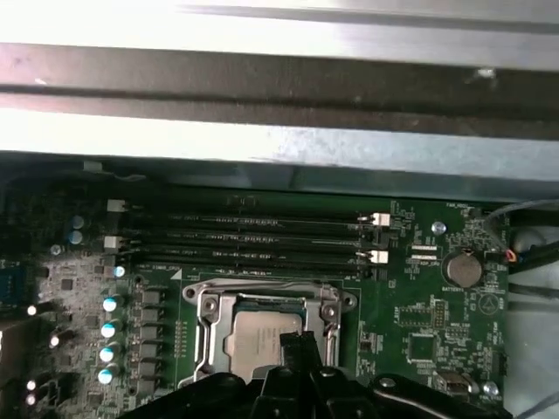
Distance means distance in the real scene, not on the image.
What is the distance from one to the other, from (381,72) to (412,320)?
7.24 inches

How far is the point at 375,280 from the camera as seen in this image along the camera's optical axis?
0.674ft

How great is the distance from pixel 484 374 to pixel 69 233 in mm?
259

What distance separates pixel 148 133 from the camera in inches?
2.29

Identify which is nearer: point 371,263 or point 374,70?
point 374,70

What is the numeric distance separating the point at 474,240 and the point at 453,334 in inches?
2.28

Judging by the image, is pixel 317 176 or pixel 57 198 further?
pixel 57 198

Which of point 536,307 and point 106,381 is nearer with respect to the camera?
point 106,381

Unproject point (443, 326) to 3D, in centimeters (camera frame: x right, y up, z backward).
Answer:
(9.9, -6.8, -20.6)

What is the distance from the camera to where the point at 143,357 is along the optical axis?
0.20m

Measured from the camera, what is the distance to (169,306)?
0.673ft

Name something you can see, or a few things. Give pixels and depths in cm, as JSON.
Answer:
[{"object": "coin battery", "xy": [461, 269], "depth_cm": 20.1}]

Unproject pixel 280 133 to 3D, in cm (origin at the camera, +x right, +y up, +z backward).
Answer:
(0.1, 1.3, -5.8)

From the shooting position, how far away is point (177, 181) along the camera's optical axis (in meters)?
0.20

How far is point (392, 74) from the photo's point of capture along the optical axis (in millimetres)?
57

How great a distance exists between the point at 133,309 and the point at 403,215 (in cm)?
17.0

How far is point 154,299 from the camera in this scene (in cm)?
19.9

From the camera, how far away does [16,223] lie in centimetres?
20.3
